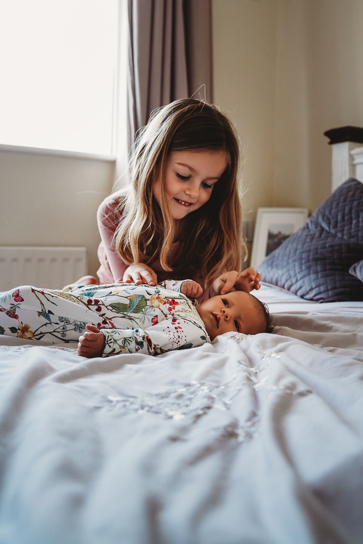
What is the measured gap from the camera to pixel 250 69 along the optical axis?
9.56ft

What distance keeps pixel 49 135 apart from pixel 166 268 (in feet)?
4.60

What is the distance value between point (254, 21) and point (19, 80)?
5.15 feet

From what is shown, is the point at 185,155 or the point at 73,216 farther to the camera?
the point at 73,216

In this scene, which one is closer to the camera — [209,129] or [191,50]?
[209,129]

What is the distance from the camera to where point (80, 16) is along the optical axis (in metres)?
2.48

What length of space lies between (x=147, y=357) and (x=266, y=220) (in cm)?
210

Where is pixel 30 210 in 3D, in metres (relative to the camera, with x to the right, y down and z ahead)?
(-0.80, -0.32, 2.34)

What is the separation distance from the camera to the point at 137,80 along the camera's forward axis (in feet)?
7.76

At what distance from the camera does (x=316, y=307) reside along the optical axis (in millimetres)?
1509

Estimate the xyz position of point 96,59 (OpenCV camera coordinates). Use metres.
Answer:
(-0.49, -1.22, 2.56)

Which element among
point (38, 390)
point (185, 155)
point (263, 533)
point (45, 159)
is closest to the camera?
point (263, 533)

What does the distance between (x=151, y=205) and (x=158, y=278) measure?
280 mm

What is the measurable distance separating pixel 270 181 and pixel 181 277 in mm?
1710

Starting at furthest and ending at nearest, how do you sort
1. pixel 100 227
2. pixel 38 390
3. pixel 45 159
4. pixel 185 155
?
pixel 45 159 > pixel 100 227 > pixel 185 155 > pixel 38 390

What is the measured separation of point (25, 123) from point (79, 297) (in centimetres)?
166

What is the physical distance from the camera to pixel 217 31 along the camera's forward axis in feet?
9.05

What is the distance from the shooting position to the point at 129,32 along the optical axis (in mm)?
2367

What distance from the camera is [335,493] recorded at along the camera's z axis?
0.41m

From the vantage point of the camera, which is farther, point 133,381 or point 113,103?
point 113,103

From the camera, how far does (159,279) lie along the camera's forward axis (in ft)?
5.36

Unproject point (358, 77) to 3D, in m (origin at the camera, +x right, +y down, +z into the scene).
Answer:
(0.96, -1.06, 2.43)

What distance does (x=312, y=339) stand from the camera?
107 centimetres
